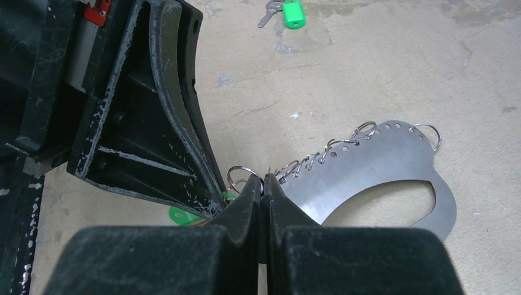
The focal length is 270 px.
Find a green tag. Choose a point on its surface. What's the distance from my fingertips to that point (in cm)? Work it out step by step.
Where the fingertips would meet: at (262, 179), depth ≈ 15.0 cm
Green tag: at (295, 15), depth ≈ 28.6 cm
Forward = object depth − fingertip depth = 28.6 − 15.0 = 13.6 cm
Right of the fingertips ≈ 3.4 cm
Down from the fingertips ≈ -16.2 cm
Total distance = √(forward² + right² + down²) = √(13.6² + 3.4² + (-16.2)²) = 21.4 cm
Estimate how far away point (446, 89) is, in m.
0.212
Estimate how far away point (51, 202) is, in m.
0.218
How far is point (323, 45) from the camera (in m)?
0.262
